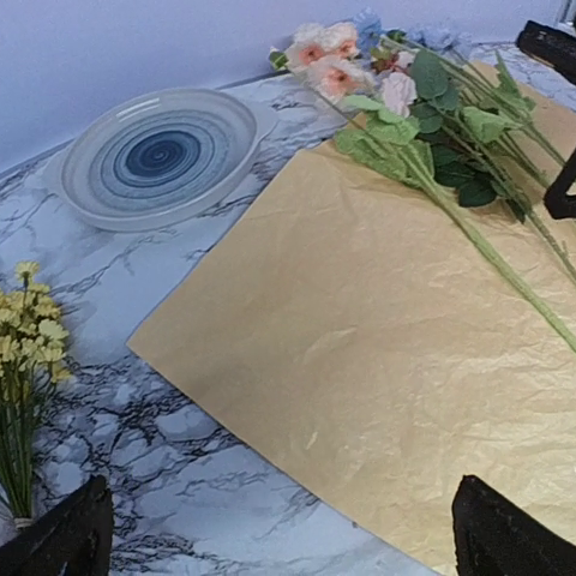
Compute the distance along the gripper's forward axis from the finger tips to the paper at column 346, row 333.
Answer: In the gripper's forward direction, the gap from the tips to the paper at column 346, row 333 measures 16.2 cm.
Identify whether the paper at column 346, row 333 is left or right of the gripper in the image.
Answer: The lateral correction needed for the paper at column 346, row 333 is to the right.
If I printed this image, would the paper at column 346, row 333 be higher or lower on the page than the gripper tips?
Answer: In the image, the paper at column 346, row 333 appears higher than the gripper tips.
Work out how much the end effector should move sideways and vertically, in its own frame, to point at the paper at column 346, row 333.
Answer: To line the gripper up with the paper at column 346, row 333 in its own frame, it should move 4.3 cm right and 4.2 cm down.
